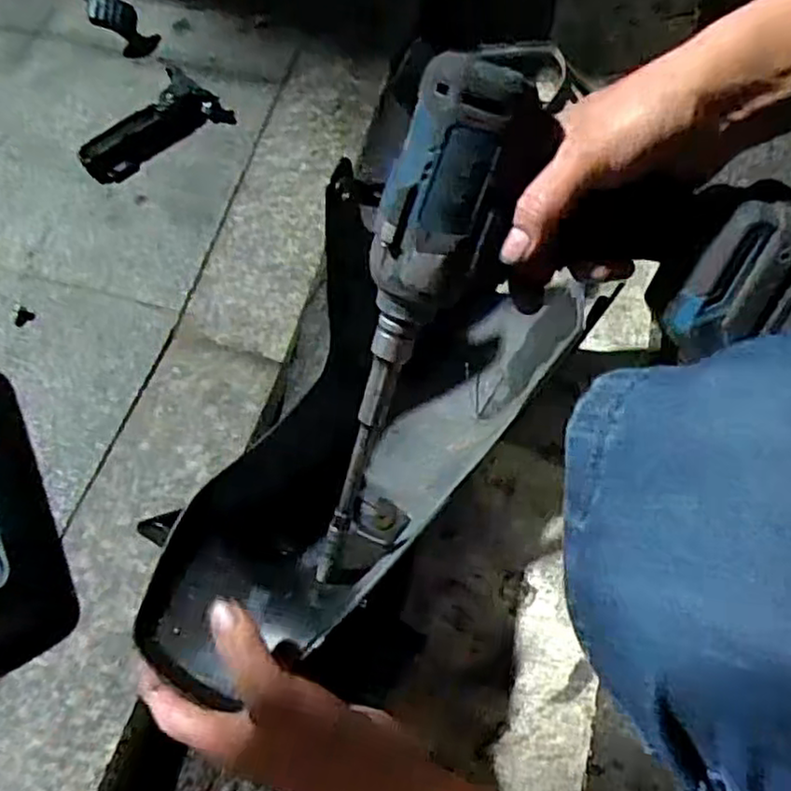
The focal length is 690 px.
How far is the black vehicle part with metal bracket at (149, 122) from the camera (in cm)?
71.5
